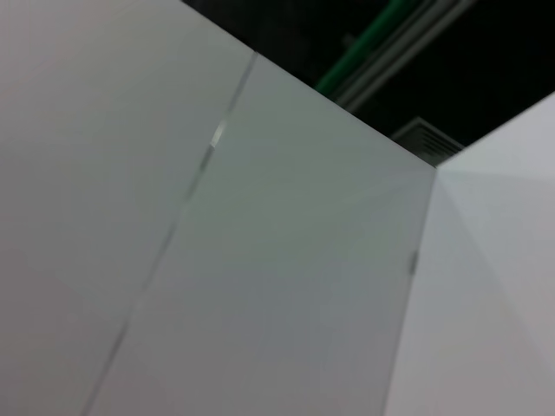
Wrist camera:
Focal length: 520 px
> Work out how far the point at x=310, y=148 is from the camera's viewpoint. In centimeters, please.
83.9cm
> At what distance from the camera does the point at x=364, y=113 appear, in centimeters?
275.2cm
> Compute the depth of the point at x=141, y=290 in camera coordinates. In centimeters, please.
67.9cm
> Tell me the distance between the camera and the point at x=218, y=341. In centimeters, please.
70.0cm
